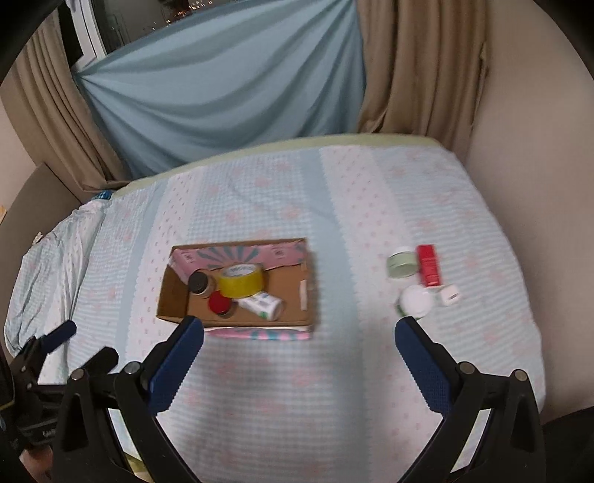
From the look of it, the yellow tape roll at column 241, row 282 is forty-four centimetres from the camera.
Measured from the camera, the small white cap at column 450, row 294 is forty-two centimetres away.
The real-world width of the yellow tape roll at column 241, row 282 is close to ten centimetres.
Taking depth into account, the black-lidded jar at column 199, row 283 and the white-lidded green jar at column 416, row 302 are forty-six centimetres apart.
distance from the red box at column 429, row 266 to the red-lidded jar at column 220, row 304 is roughly forty-five centimetres
